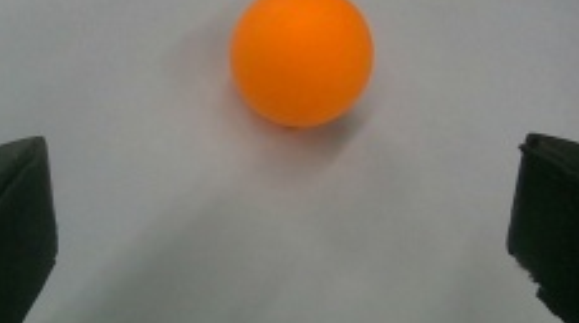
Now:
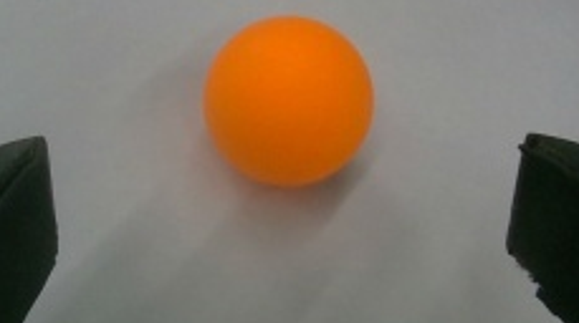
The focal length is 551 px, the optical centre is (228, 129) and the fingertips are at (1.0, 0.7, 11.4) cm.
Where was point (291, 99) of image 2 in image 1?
[305, 51]
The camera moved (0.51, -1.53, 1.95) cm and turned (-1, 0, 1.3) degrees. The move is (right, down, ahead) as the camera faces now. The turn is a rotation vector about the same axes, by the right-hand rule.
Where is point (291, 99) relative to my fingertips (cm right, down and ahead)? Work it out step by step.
Same point in image 1: (305, 51)
Lens distortion: small
With the camera's turn undone = (305, 51) rotated by (1, 0, -1.3) degrees = (303, 39)
Parallax in y = 39 - 99 = -60 px
Pixels from centre = 39 - 129 = -90 px
Depth = (focal length × move down - pixels from centre × move ahead) / parallax = (551 × (-1.53) - (-90) × 1.95) / (-60) = (-843.03 - (-175.5)) / (-60) = -667.53 / (-60) = 11.1 cm
Right of the camera = (x - centre x) × depth / focal length = (291 - 228) × 11.1 / 551 = 1.3 cm
Down from the camera = (y - centre y) × depth / focal length = (99 - 129) × 11.1 / 551 = -0.6 cm
Offset = (right, down, depth) - fingertips = (1.3, -0.6, 11.1) - (1.0, 0.7, 11.4) = (0.3, -1.3, -0.3) cm
Between the fingers? maybe
